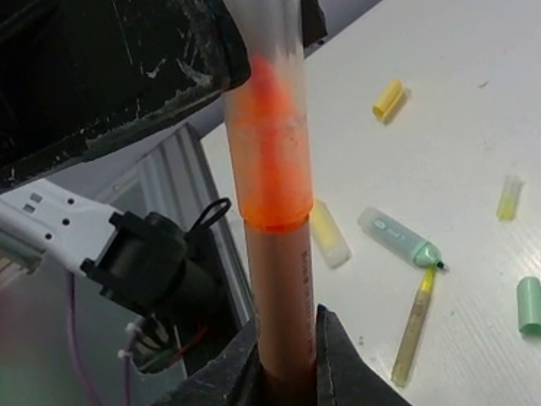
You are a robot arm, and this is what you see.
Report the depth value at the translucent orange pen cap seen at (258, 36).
7.8 cm.
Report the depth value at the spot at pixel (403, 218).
53.2 cm.
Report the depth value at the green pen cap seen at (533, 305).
40.3 cm.
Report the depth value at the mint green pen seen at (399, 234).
51.1 cm.
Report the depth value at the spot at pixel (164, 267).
51.4 cm.
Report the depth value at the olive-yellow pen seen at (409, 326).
46.5 cm.
